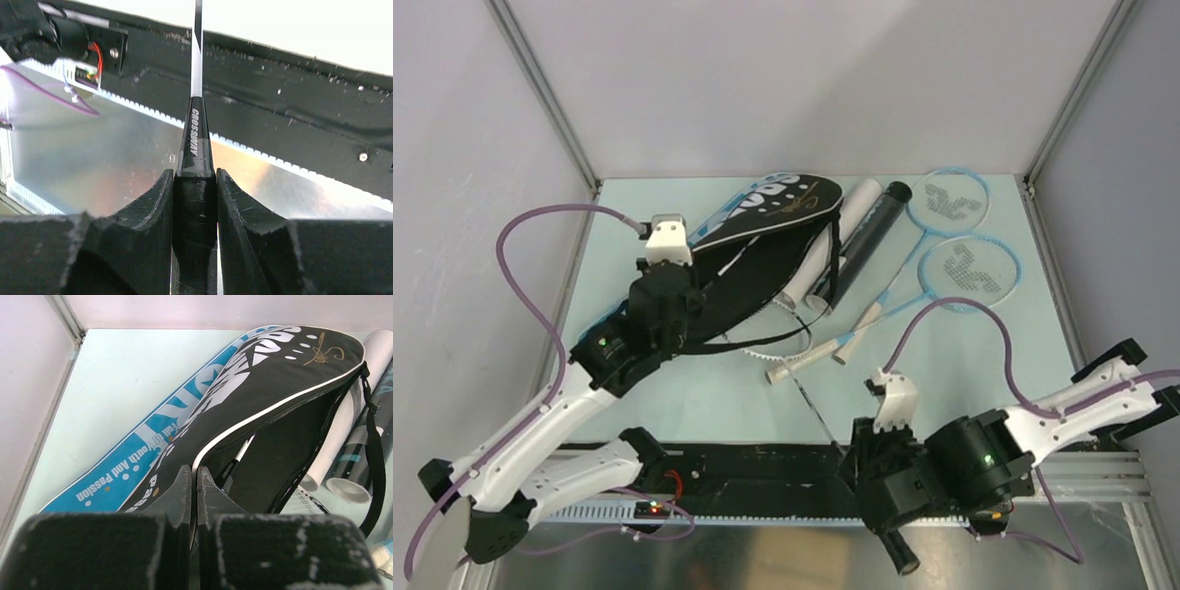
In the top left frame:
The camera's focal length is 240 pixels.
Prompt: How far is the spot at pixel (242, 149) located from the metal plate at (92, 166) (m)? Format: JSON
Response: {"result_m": 0.339}

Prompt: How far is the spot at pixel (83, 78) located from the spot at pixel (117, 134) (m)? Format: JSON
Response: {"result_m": 0.128}

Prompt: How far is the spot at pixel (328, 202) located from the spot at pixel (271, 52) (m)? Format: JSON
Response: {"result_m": 0.216}

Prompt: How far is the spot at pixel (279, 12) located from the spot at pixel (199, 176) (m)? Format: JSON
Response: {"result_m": 0.264}

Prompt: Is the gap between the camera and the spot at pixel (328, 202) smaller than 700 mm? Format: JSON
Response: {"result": true}

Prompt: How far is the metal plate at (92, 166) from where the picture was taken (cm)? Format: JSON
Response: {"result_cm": 52.0}

